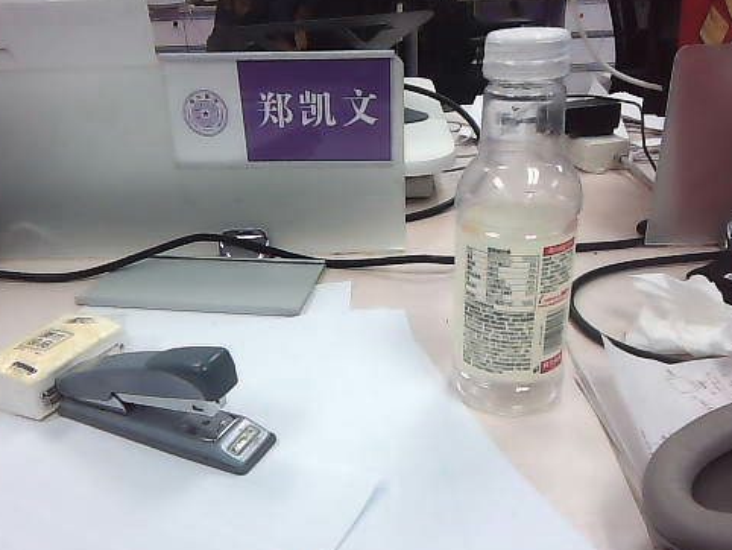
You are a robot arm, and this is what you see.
Input: Looking at this photo, what's the depth of the surface at [55, 178]?
Output: 60.2 cm
Input: Looking at this photo, what's the depth of the surface at [6, 502]?
Output: 34.2 cm
Input: Looking at this photo, what's the depth of the surface at [463, 137]?
Output: 91.4 cm
Input: Looking at this photo, what's the depth of the surface at [623, 15]?
Output: 180.3 cm
